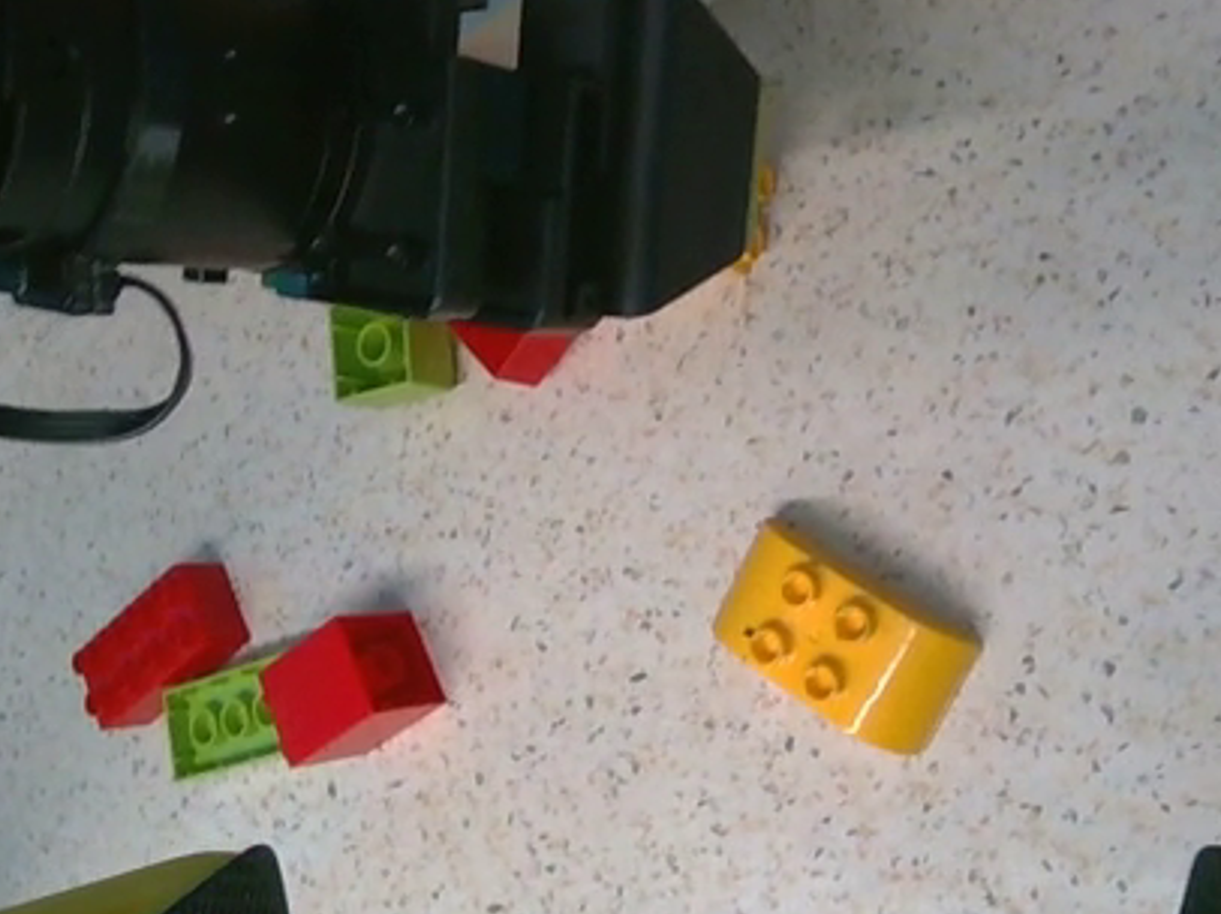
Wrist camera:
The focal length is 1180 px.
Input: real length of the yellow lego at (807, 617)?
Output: 60mm.
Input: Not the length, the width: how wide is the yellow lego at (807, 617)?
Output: 31mm.
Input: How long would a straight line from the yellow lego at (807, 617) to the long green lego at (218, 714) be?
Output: 225mm.
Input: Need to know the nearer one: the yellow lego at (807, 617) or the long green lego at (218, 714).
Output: The yellow lego.
